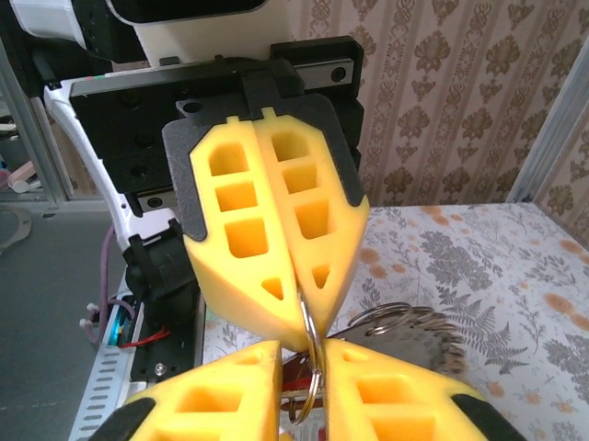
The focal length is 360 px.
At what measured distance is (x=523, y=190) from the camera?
2.805ft

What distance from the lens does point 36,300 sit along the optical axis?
1.657 feet

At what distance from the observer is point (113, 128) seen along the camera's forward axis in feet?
0.38

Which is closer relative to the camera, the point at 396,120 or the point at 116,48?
the point at 116,48

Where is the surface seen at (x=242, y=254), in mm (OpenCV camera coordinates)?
(-15, 10, 101)

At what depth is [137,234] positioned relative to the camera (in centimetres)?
39.7

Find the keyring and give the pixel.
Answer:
[311, 354]

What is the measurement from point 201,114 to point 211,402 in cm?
7.8

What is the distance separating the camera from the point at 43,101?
396 mm

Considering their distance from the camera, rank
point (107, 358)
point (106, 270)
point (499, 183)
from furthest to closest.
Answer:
point (499, 183) → point (107, 358) → point (106, 270)

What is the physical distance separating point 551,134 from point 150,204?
2.906 ft

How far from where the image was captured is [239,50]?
13.1 centimetres

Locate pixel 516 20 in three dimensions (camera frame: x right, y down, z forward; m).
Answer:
(0.391, -0.356, 0.632)

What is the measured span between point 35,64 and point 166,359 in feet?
1.19

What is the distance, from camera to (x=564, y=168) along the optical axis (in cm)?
77.0

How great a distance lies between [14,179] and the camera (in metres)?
0.71

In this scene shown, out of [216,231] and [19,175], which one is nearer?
[216,231]

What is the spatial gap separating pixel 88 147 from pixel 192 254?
37.6 centimetres
